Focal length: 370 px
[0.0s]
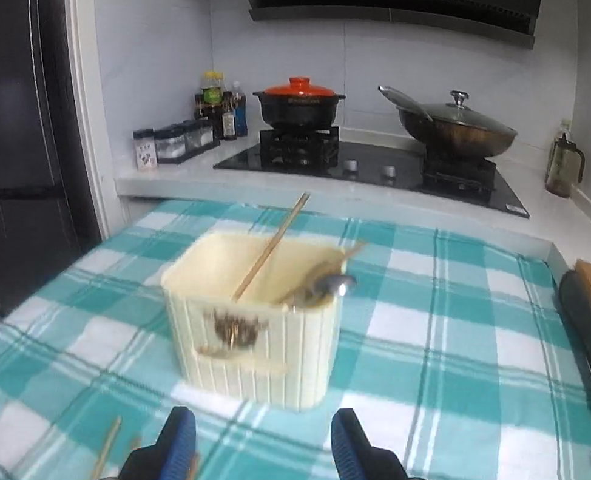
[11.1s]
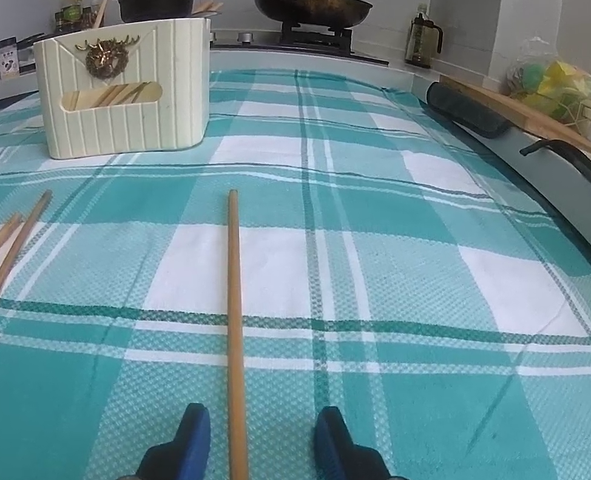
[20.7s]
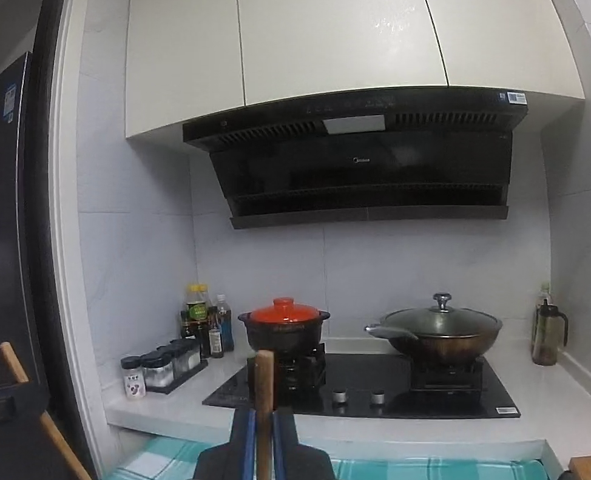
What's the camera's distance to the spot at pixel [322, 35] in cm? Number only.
84.6
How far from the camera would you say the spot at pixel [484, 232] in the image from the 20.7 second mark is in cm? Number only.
109.9
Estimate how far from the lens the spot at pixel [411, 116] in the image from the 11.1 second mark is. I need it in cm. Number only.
56.8
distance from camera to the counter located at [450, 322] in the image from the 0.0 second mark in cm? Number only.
47.0
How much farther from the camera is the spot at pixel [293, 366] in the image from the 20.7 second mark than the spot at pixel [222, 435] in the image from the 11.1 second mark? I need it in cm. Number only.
84.0
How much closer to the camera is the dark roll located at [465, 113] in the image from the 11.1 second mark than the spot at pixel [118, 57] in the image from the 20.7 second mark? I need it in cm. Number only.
46.3
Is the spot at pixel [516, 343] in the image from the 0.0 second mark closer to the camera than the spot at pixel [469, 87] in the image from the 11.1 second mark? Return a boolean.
True
